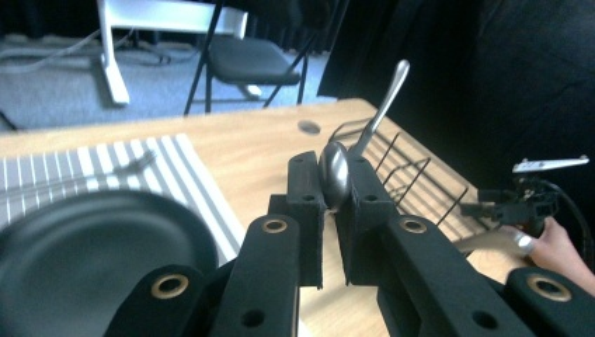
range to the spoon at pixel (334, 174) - 8.8 cm
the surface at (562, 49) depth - 107.6 cm
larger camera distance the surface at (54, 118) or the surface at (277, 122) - The surface at (54, 118)
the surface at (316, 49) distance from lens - 275.1 cm
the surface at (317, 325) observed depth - 33.3 cm
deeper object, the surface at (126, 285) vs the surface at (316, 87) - The surface at (316, 87)
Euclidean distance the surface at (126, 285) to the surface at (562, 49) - 145.7 cm
